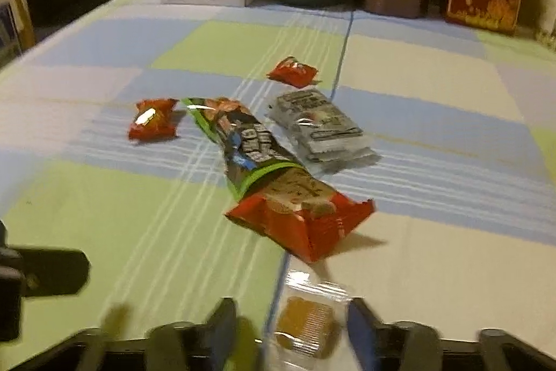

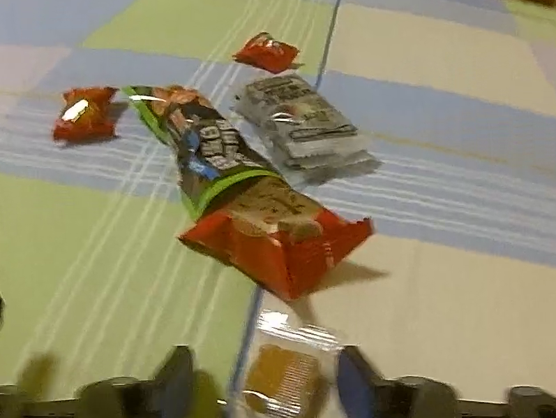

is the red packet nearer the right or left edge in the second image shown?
Left.

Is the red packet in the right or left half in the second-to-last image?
Left.

